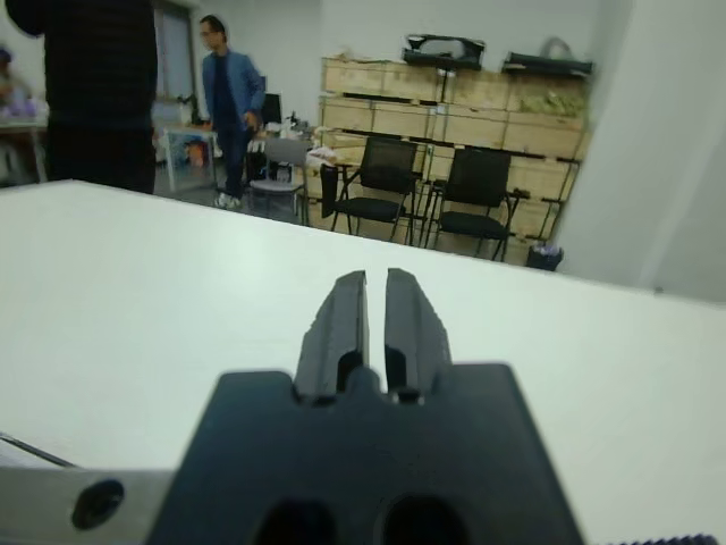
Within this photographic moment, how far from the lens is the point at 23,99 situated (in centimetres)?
218.5

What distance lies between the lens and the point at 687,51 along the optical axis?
1.574 meters

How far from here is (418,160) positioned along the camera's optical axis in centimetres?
243.1

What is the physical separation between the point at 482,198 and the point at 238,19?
2.942 m

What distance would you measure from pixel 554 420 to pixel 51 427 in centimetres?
35.6

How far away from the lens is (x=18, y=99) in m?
2.167

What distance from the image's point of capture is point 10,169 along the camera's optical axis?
102.51 inches

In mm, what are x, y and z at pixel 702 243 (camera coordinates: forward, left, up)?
(1702, -1694, 247)

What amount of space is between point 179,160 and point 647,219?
3.994 m

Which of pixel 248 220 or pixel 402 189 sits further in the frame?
pixel 402 189

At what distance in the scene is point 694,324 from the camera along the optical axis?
47.4 centimetres

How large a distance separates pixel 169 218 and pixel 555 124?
90.16 inches

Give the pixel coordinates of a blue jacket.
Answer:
(233,102)

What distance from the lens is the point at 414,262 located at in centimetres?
54.9

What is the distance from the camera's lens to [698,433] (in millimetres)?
277

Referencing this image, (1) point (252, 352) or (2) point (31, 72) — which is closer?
(1) point (252, 352)

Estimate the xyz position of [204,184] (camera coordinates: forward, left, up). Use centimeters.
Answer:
(344.8, 174.1, 109.5)

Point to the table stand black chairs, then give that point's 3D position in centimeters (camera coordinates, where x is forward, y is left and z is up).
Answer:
[437, 187], at (226.0, -42.1, 69.5)

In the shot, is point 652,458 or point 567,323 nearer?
point 652,458
